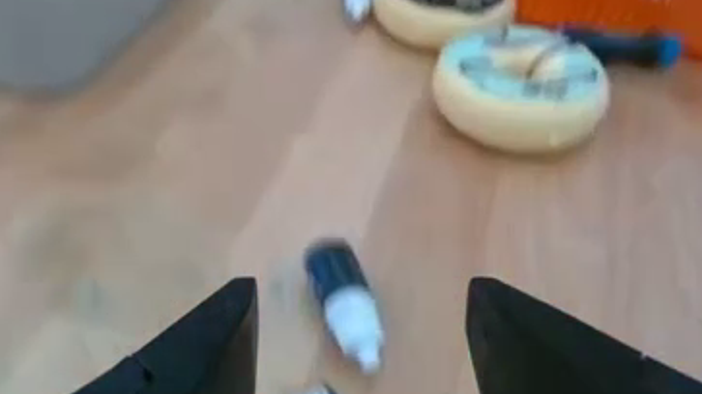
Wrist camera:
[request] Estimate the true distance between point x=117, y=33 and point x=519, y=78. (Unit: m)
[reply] 0.220 m.
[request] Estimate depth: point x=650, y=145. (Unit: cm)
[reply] 31.4 cm.
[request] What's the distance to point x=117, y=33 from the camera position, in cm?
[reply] 34.6 cm.
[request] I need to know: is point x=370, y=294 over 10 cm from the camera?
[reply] Yes.
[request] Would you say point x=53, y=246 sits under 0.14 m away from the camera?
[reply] No.
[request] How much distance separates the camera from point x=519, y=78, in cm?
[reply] 29.9 cm.
